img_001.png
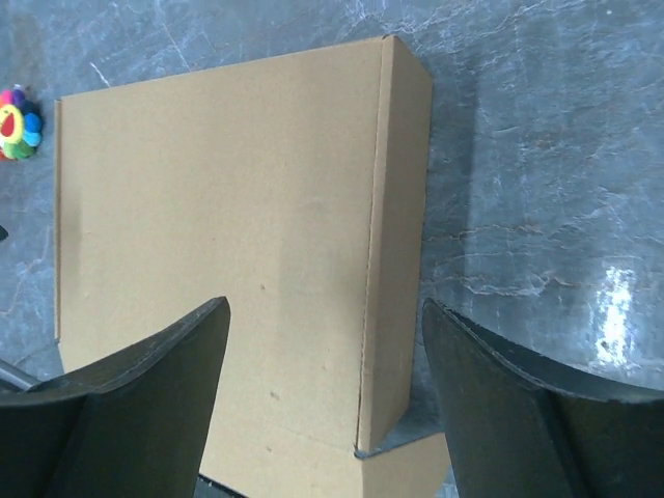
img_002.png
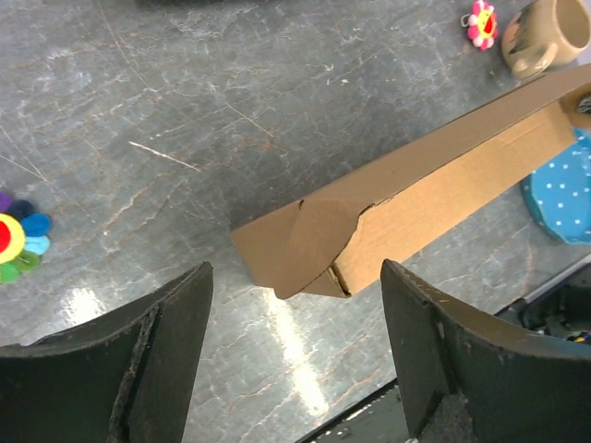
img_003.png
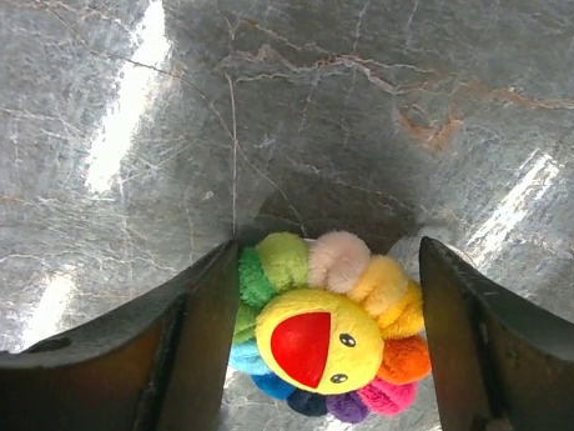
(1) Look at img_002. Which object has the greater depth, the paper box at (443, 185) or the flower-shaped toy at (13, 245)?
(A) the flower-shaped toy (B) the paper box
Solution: (A) the flower-shaped toy
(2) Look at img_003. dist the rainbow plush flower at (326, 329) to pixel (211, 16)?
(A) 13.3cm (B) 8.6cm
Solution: (B) 8.6cm
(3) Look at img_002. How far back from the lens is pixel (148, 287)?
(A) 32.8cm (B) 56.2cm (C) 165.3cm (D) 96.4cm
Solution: (A) 32.8cm
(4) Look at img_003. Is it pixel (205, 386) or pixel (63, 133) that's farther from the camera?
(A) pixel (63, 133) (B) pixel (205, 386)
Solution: (A) pixel (63, 133)
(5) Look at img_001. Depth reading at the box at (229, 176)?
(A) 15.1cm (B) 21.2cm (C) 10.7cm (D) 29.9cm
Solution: (B) 21.2cm
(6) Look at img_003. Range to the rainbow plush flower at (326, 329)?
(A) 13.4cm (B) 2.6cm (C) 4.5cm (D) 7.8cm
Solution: (A) 13.4cm
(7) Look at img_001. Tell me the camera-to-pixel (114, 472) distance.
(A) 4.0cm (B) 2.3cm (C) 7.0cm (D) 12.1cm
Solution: (C) 7.0cm
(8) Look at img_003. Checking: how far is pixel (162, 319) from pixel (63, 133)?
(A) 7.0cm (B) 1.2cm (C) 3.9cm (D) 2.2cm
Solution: (A) 7.0cm
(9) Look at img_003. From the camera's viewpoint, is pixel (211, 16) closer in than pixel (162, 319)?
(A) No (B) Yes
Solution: (A) No
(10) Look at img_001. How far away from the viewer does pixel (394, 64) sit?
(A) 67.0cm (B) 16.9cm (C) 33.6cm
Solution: (B) 16.9cm
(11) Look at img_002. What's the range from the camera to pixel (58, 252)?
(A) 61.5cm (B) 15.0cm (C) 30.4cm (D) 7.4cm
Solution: (C) 30.4cm
